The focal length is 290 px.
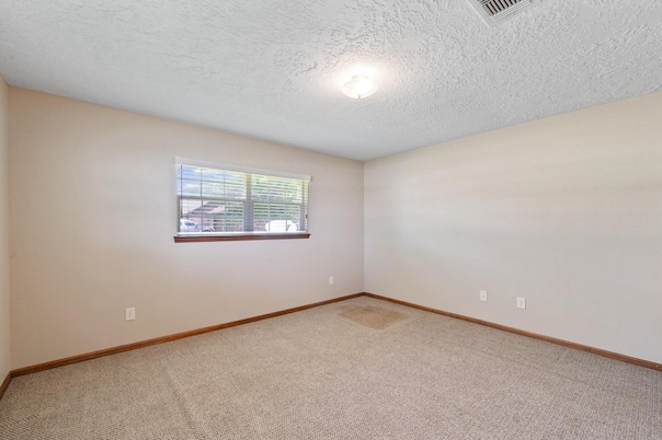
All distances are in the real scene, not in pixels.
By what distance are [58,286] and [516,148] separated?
15.4 feet

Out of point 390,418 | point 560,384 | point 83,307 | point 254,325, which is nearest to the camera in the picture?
point 390,418

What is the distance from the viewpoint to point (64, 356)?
8.25 ft

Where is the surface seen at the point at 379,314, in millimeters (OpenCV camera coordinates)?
(660, 1268, 3881)

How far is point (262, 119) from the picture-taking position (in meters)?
3.06

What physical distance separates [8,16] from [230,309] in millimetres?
2903

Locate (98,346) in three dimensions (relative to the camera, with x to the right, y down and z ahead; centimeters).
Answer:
(-211, 115, 266)

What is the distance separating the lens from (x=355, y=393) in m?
2.07

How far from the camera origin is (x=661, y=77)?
217 centimetres

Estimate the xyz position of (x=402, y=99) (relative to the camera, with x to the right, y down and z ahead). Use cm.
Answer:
(63, -106, 256)

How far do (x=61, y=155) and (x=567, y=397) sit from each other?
437 centimetres

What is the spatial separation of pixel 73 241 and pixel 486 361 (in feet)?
12.4

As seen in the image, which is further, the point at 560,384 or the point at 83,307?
the point at 83,307

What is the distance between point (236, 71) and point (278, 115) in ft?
2.75

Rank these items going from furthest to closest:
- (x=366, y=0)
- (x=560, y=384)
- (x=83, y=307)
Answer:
(x=83, y=307) > (x=560, y=384) > (x=366, y=0)

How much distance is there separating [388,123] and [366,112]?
41 cm

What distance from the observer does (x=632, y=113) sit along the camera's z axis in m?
2.54

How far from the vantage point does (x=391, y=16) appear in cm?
155

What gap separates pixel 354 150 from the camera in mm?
4273

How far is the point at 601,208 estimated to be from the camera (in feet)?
8.87

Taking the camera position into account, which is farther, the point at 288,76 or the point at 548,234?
the point at 548,234

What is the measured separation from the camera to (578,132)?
284cm

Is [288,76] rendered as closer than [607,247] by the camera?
Yes
